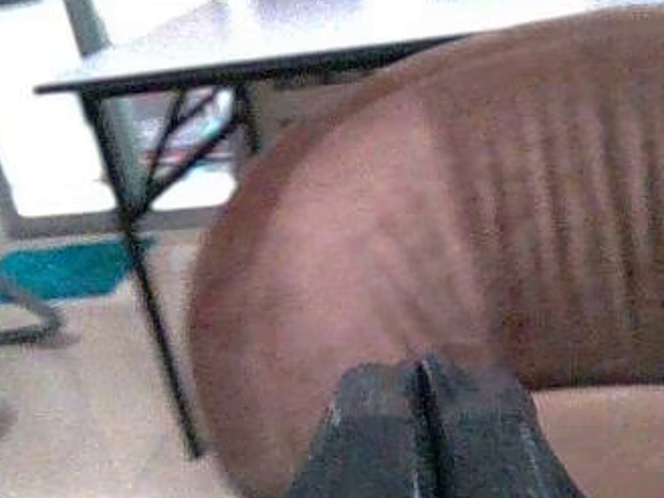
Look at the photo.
Q: How far back from the lens is the spot at column 269, row 468? Roughly is fine. Tell me briefly.
A: Maybe 71 centimetres.
Q: What is the depth value of the spot at column 517, row 355? Roughly is fine. Tell me briefly.
A: Roughly 84 centimetres from the viewpoint.
Q: depth from camera for the spot at column 549, row 79
Roughly is fine. Answer in a sentence.
A: It's about 82 centimetres away.
Q: Is the spot at column 267, row 402 less than 30 centimetres away from where the picture was taken?
A: no
